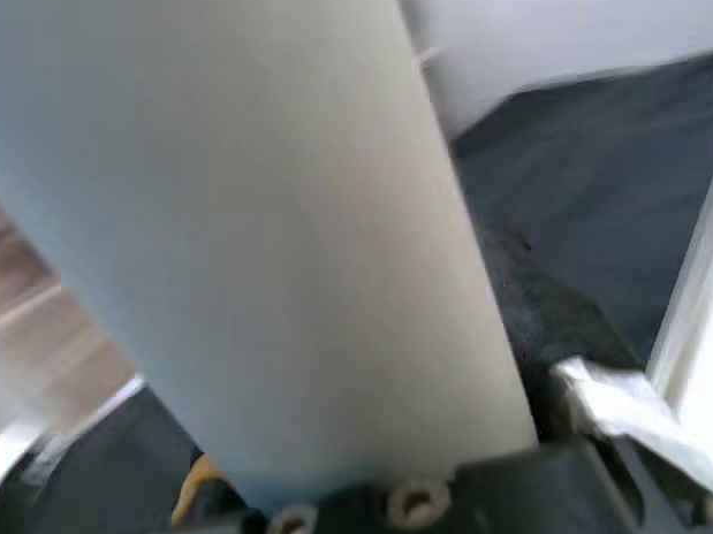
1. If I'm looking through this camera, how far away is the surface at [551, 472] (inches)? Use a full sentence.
Measured from the camera, the surface at [551, 472] is 2.2 in away.
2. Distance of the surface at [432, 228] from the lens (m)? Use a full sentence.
The distance from the camera to the surface at [432, 228] is 0.057 m.
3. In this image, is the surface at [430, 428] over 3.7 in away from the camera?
nope
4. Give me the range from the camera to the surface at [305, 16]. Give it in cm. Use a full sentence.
The surface at [305, 16] has a depth from the camera of 4.5 cm.
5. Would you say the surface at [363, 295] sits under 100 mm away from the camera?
yep
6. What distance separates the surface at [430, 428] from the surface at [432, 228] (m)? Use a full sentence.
The segment joining the surface at [430, 428] and the surface at [432, 228] has a length of 0.028 m.
